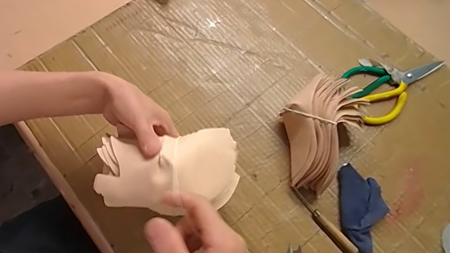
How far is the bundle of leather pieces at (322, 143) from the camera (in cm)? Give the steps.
Edges: (347, 80), (291, 187)
Physical size ≈ 17.5 cm
Apparent size = √((347 − 291)² + (187 − 80)²) = 121 px
Focal length ≈ 310 px
Depth = focal length × physical size / apparent size = 310 × 17.5 / 121 = 44.8 cm
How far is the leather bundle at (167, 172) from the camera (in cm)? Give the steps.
Edges: (93, 187), (239, 175)
Physical size ≈ 16.6 cm
Apparent size = √((239 − 93)² + (187 − 175)²) = 146 px
Depth = focal length × physical size / apparent size = 310 × 16.6 / 146 = 35.2 cm
